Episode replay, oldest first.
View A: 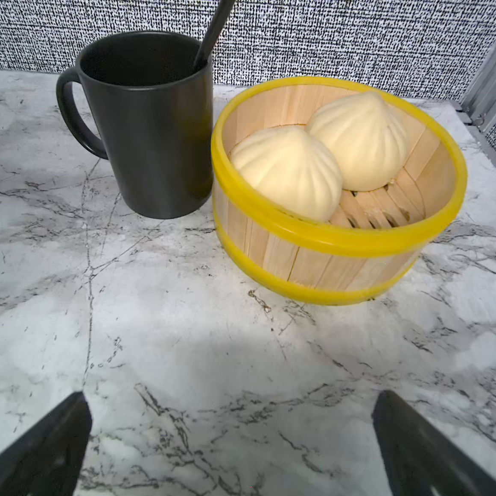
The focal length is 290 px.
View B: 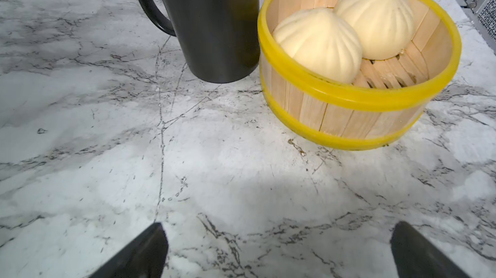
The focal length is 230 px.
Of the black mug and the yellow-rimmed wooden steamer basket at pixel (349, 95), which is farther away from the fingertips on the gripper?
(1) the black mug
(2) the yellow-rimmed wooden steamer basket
1
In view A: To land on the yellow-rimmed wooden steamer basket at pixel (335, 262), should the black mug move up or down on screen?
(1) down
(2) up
1
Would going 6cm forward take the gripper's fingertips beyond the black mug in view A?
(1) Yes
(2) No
2
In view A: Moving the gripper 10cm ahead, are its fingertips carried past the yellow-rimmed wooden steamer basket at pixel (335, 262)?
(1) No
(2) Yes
2
